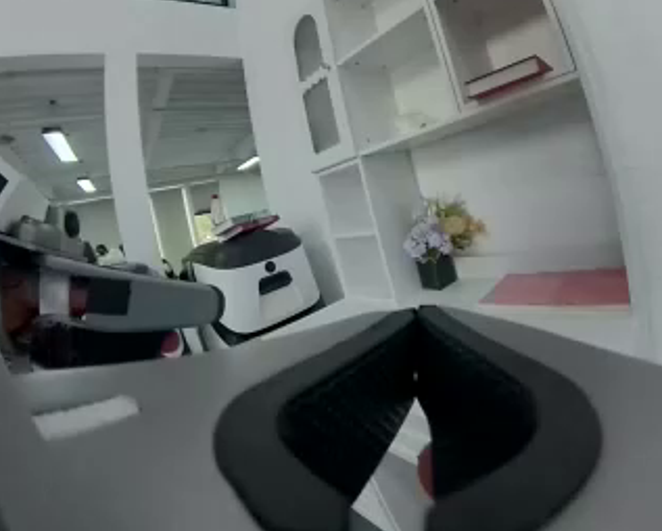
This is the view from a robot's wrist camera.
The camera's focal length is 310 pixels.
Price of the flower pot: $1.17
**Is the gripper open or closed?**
The gripper looks closed, with its fingertips touching.

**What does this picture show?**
A view past a gripper's black fingers toward white shelves with a pot of artificial-looking flowers, a flat red mat, a red-edged book on a shelf, and a white and black machine on the left.

**In three-dimensional space, how far apart are pixel (218, 9) and the red mat near (558, 289)? A rough figure will do. Tell me briefly.**
308 centimeters or so.

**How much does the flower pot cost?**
$1.17

**Tell me how far into the scene pixel (579, 21) sits, measured from the camera. A rough figure will do. Tell me briefly.**
Maybe 50 centimeters.

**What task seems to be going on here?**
It isn't clear, but the gripper may be moving around near the white shelves.

